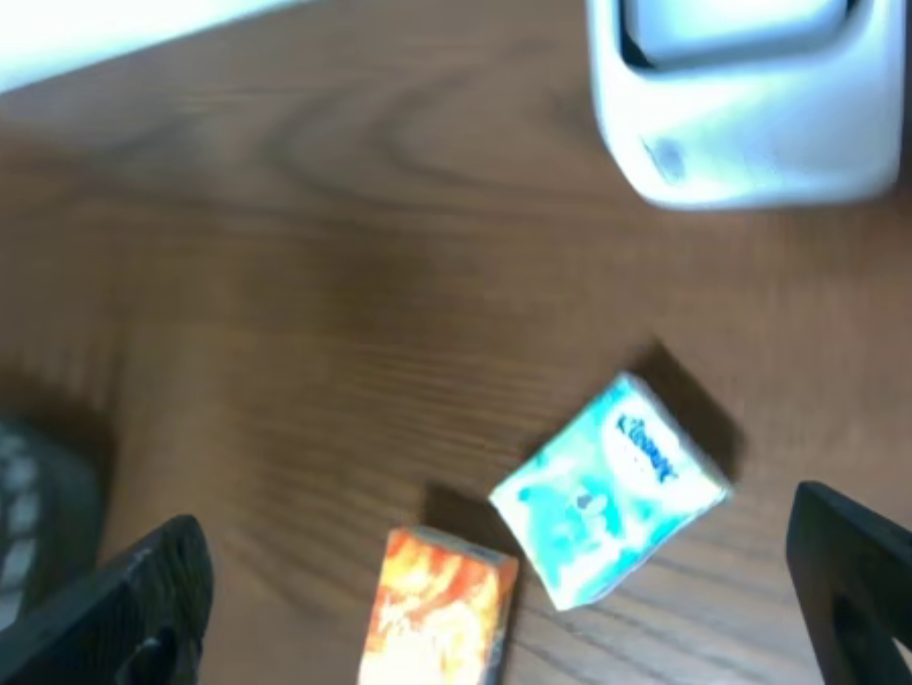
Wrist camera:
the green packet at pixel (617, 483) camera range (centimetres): 22.8
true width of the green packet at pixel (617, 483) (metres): 0.072
